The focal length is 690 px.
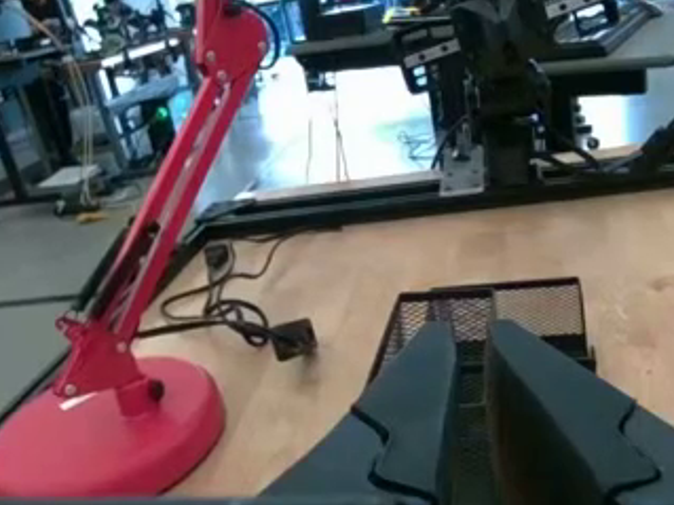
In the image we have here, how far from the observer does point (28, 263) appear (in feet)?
11.66

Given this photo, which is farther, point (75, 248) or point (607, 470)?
point (75, 248)

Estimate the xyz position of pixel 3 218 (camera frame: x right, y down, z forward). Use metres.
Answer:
(-2.062, -0.216, 4.435)

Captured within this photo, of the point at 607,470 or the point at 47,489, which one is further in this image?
the point at 47,489

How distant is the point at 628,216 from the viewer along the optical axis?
25.69 inches

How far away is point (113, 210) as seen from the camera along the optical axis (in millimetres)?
4145

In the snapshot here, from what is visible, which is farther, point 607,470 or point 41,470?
point 41,470

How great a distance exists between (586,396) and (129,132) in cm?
504.6

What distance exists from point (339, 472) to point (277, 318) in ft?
1.80

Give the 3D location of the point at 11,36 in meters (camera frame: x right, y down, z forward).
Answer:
(-1.894, -1.267, 4.122)

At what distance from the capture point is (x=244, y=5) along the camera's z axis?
0.45 m

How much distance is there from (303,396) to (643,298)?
10.55 inches

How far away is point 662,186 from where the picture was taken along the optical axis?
2.299 ft

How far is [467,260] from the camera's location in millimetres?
634

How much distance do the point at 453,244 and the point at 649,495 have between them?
0.63 metres

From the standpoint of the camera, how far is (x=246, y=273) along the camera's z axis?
27.81 inches

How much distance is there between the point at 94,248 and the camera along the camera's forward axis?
3570 millimetres
